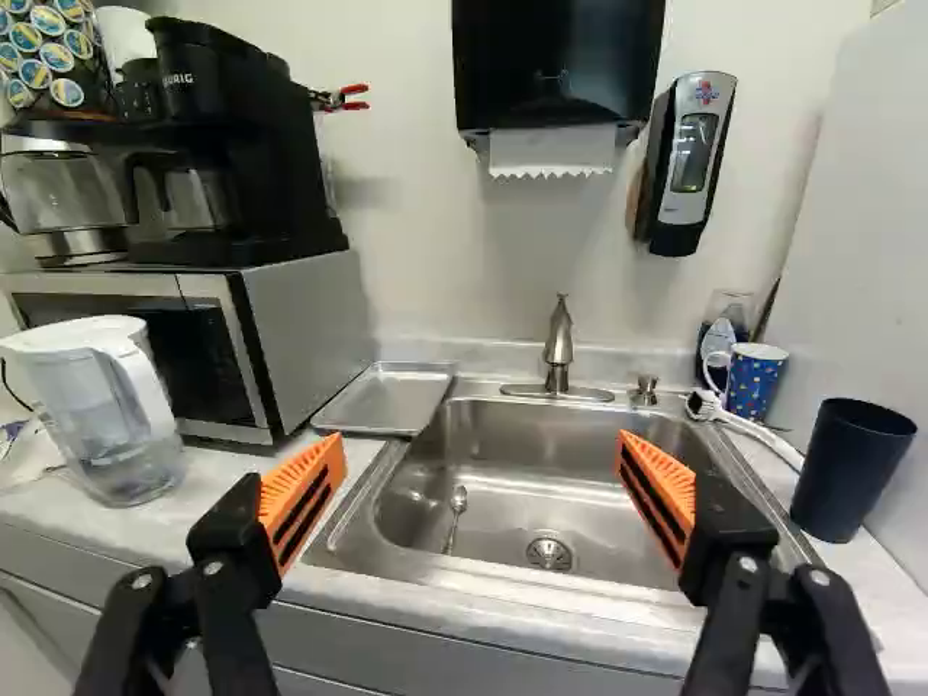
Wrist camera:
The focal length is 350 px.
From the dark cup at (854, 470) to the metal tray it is 74.4 centimeters.
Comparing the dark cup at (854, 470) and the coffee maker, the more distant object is the coffee maker.
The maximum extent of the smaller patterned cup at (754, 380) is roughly 14.8 centimeters.
